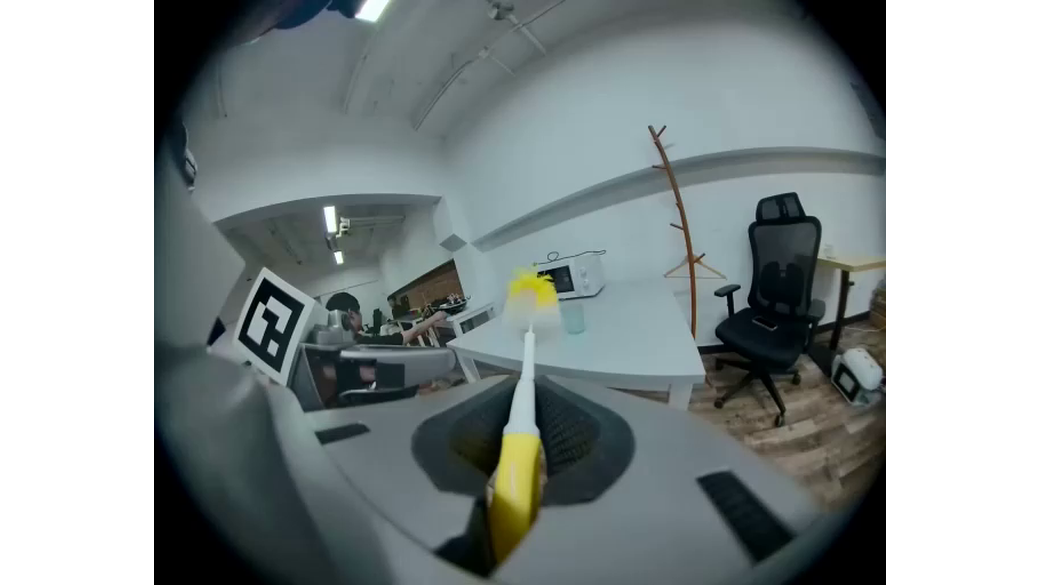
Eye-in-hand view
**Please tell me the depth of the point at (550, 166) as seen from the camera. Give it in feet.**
Somewhere near 3.9 feet.

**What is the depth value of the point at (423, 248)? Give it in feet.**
9.2 feet from the camera.

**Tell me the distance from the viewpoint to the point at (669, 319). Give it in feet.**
Close to 1.5 feet.

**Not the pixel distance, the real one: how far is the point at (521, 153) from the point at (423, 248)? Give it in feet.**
It comes to 7.9 feet.

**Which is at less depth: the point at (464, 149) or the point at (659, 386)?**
The point at (659, 386) is closer to the camera.

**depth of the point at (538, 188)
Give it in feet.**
Roughly 4.2 feet from the viewpoint.

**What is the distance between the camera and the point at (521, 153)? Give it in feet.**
It's roughly 4.2 feet from the lens.

